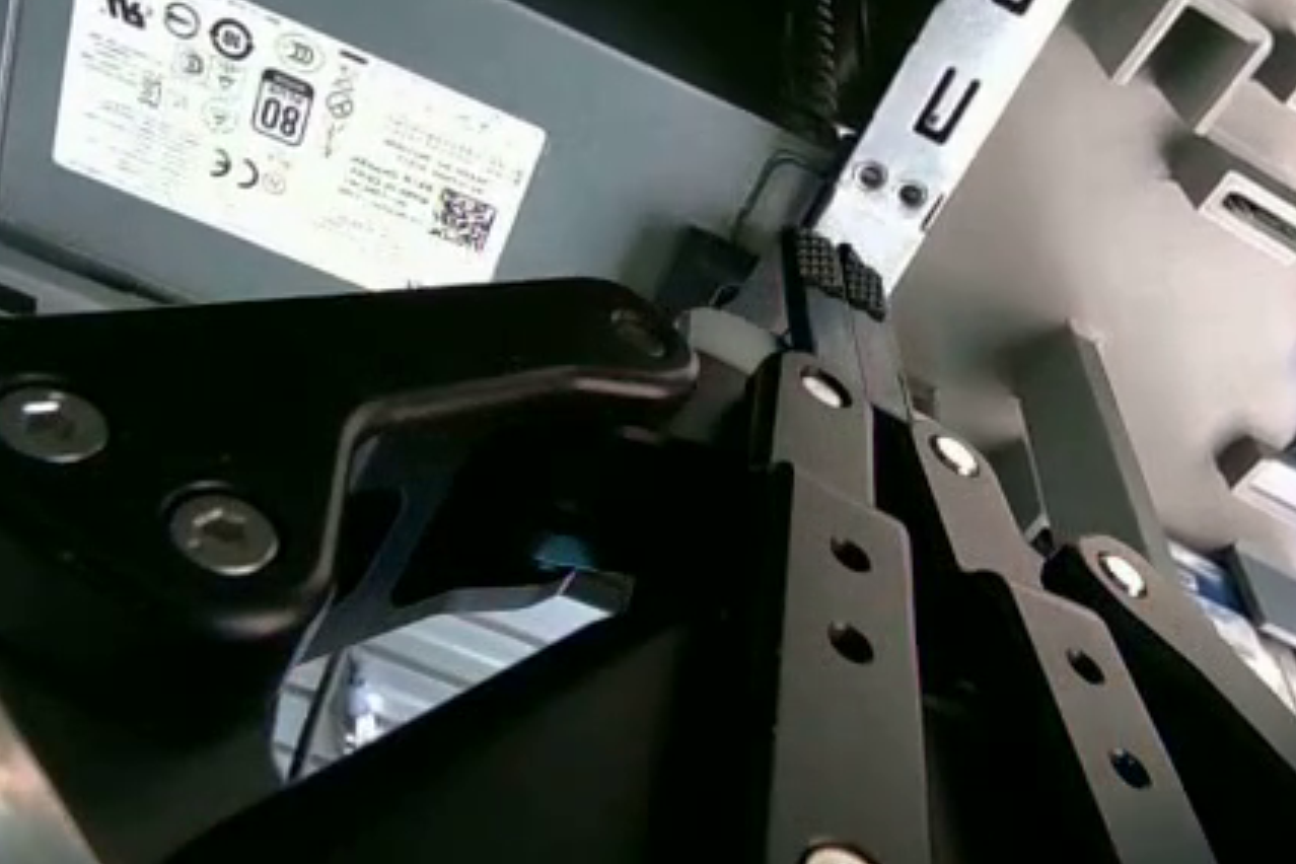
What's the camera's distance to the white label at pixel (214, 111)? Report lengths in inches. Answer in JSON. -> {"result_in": 8.0}
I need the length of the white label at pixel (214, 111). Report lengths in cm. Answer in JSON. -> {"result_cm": 7.8}
